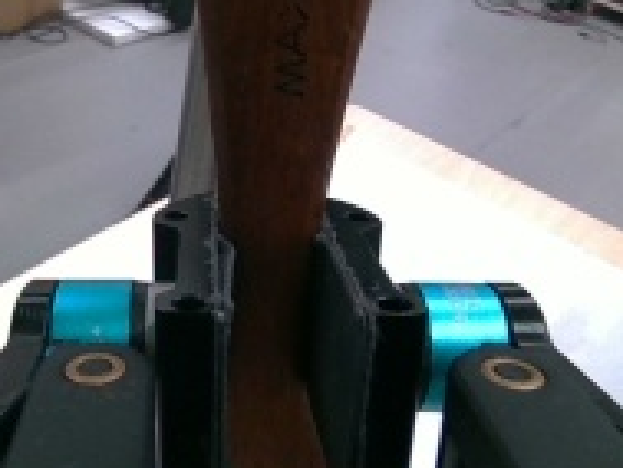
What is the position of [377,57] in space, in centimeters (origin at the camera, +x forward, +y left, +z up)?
(278.4, -23.8, 67.0)

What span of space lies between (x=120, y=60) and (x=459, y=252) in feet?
6.111

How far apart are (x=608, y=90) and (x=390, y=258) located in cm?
259.1

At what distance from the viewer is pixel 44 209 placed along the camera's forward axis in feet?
5.246

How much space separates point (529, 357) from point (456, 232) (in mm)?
647

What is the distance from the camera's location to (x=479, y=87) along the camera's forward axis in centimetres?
273.6

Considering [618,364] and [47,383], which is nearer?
[47,383]

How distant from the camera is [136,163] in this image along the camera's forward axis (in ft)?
6.049

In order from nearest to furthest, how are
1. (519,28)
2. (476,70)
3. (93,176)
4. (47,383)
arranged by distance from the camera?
1. (47,383)
2. (93,176)
3. (476,70)
4. (519,28)

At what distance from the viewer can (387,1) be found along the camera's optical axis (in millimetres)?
3304

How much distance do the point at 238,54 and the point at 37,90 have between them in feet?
7.041

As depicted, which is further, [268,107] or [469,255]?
[469,255]

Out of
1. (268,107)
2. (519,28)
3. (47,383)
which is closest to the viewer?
(47,383)

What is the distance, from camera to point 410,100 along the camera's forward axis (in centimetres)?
254.1

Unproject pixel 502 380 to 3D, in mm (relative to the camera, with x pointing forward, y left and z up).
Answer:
(73, -18, -14)

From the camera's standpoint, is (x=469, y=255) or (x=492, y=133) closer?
(x=469, y=255)

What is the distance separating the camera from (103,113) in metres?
1.998

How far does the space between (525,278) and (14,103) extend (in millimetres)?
1678

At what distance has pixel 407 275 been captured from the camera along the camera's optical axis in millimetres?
641

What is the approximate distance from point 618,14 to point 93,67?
2.628 metres

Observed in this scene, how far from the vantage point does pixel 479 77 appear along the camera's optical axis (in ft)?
9.224

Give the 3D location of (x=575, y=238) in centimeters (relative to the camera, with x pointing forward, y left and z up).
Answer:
(77.5, -26.0, -0.5)

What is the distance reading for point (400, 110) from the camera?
2.465 metres
